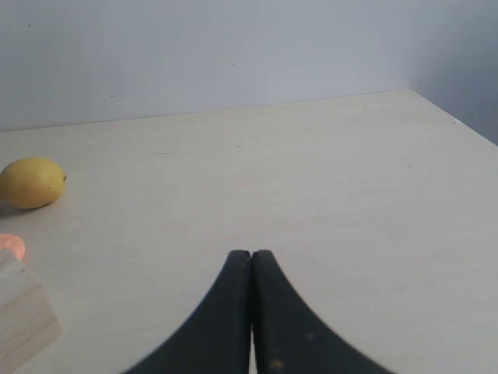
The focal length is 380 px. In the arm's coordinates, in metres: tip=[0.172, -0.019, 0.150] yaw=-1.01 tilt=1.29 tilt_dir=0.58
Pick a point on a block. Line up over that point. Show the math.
Block: pixel (23, 319)
Where the gripper would land: below the image
Offset right in the image ≈ -0.167 m
Offset up in the image ≈ 0.084 m
Image right, in the arm's axes = (cos(yaw), sin(yaw)) = (cos(-1.01), sin(-1.01)) = (0.532, -0.847)
Image up, in the arm's axes = (-sin(yaw), cos(yaw)) = (0.847, 0.532)
Move = offset right × image right + offset up × image up = -0.167 × (0.532, -0.847) + 0.084 × (0.847, 0.532) = (-0.018, 0.186) m
Target = tip + move = (0.172, -0.019) + (-0.018, 0.186) = (0.154, 0.167) m
Distance to move = √((-0.018)² + 0.186²) = 0.187 m
Lined up before moving (within 0.02 m)? 0.187 ≥ 0.02, so no
